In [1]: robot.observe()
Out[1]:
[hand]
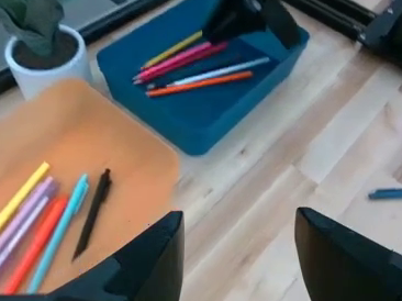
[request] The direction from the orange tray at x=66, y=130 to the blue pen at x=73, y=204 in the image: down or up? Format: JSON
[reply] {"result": "down"}
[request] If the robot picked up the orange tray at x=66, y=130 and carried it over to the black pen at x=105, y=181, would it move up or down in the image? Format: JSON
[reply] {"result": "down"}
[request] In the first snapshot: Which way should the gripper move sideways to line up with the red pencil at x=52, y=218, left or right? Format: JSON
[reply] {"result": "left"}
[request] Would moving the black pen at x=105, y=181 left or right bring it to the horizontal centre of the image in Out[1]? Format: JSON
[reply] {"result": "right"}
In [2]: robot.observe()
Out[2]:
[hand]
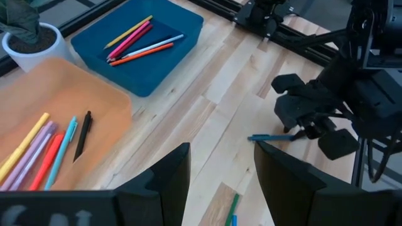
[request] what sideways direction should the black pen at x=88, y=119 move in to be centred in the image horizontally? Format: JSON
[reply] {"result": "right"}
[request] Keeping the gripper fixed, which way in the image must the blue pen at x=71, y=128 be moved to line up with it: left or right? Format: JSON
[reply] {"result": "right"}
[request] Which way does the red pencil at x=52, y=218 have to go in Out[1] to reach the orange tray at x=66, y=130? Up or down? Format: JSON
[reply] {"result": "up"}
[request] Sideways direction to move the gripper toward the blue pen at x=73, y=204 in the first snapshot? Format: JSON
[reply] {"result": "left"}
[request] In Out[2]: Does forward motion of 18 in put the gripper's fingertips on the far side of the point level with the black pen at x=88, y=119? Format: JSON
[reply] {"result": true}
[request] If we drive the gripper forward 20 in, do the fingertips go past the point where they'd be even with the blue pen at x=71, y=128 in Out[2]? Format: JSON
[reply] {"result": true}
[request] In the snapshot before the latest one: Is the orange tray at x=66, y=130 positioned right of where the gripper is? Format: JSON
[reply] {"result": false}
